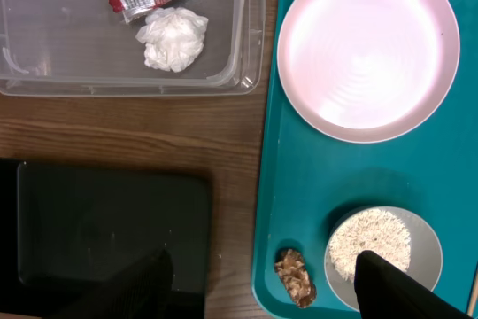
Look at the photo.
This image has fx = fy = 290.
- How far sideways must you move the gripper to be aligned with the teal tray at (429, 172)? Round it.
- Best guess: 0.19 m right.
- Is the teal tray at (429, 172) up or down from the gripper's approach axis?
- Go down.
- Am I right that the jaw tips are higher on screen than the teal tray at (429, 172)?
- No.
